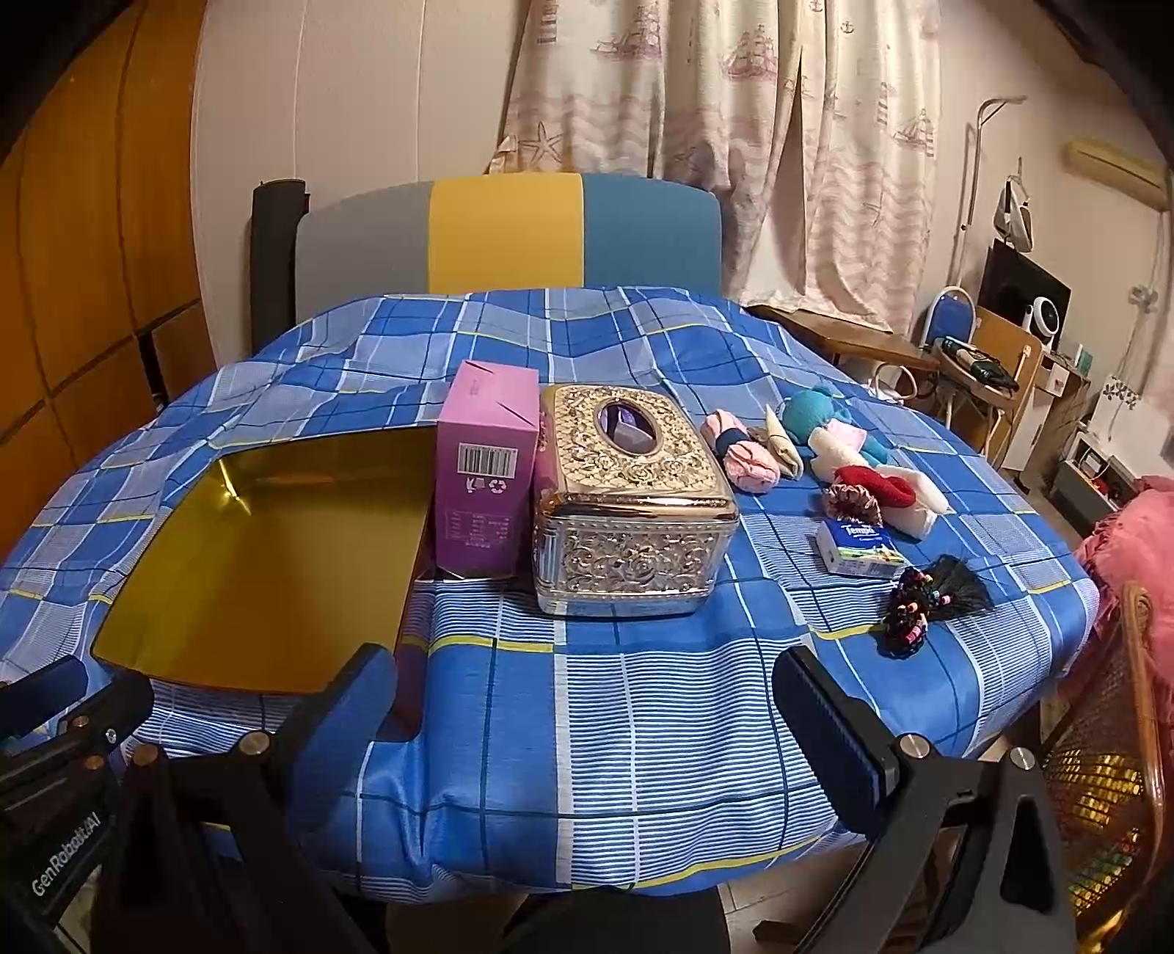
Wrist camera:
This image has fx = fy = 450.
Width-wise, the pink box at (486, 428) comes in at 2.3 in.
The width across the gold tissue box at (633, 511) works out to 4.6 in.
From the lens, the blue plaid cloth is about 8.8 in away.
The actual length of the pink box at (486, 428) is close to 5.9 in.
